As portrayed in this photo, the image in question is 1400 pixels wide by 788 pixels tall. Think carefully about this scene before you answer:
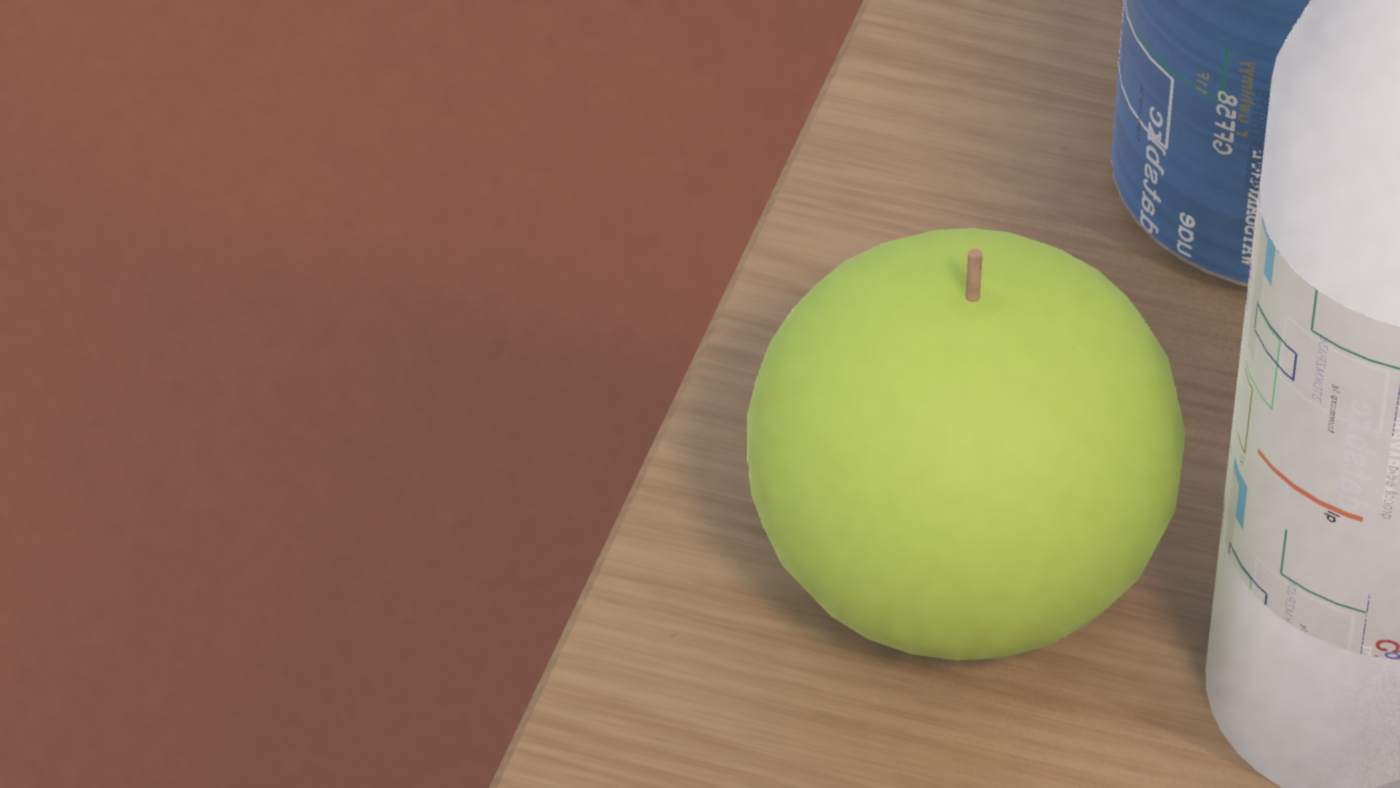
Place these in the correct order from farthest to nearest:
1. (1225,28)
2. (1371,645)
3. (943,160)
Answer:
(943,160) > (1225,28) > (1371,645)

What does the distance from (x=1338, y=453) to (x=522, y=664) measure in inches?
45.13

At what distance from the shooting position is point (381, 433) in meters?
1.973

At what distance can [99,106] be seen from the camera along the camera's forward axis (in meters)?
2.122

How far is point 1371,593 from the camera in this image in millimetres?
769

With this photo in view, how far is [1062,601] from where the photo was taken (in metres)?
0.799

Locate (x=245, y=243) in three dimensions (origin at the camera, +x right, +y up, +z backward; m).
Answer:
(-0.200, 0.066, -2.057)

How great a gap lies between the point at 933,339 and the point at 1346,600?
0.082m

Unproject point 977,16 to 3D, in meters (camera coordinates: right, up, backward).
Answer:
(0.057, 0.077, -0.959)

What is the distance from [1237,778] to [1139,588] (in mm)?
47

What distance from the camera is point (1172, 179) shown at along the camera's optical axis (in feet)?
2.919

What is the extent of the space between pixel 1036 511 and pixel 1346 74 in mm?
110

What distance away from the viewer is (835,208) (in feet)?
3.009

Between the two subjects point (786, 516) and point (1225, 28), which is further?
point (1225, 28)

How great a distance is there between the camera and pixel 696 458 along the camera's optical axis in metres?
0.868

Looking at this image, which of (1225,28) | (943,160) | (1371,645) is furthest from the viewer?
(943,160)

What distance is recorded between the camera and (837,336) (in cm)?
79.8

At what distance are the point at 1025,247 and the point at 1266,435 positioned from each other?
67 mm

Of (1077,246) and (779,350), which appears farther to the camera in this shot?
(1077,246)

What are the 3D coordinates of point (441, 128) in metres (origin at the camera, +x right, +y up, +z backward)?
(-0.117, 0.120, -2.112)

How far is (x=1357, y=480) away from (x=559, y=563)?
1180mm

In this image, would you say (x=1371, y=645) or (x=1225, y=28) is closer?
(x=1371, y=645)

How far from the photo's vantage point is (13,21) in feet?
7.103
